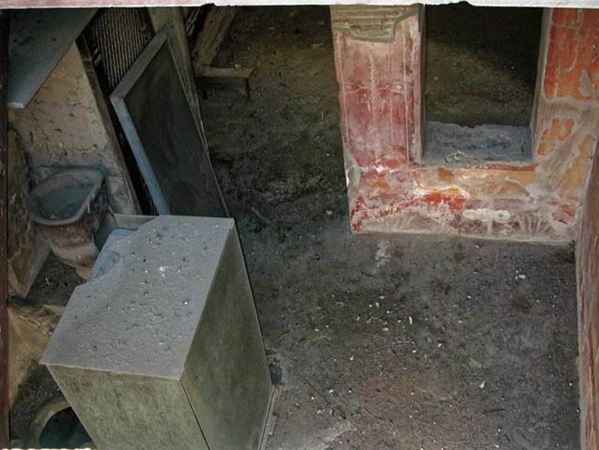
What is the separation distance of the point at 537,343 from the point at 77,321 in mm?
2925

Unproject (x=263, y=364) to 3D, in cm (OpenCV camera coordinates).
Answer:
(-21, 83, 427)

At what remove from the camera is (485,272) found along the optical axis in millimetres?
5129

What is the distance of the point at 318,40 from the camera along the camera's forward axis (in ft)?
25.2

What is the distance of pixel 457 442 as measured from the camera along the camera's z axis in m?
4.27

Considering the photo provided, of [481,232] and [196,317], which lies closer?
[196,317]

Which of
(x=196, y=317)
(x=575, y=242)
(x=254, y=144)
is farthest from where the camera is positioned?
(x=254, y=144)

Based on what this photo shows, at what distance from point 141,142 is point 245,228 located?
1.40 m

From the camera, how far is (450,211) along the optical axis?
5.22m

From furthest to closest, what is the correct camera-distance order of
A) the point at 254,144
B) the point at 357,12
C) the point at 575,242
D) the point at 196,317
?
the point at 254,144, the point at 575,242, the point at 357,12, the point at 196,317

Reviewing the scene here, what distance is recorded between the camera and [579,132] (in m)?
4.58

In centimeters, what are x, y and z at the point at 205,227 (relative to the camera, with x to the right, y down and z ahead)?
(-47, 1, 362)

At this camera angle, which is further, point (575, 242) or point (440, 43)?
point (440, 43)

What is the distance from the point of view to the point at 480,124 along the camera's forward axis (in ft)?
19.8

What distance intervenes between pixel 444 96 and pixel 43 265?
3.73m

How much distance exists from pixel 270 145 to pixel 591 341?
11.1ft

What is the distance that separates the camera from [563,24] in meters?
4.13

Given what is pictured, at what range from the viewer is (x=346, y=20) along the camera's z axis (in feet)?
14.1

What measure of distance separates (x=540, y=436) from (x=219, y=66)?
15.9 ft

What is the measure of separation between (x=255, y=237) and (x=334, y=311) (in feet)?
3.28

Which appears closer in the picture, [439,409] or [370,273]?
[439,409]

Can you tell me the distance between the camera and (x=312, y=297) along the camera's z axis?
519 cm

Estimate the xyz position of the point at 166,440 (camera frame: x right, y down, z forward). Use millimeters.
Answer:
(-634, 1027, 3428)
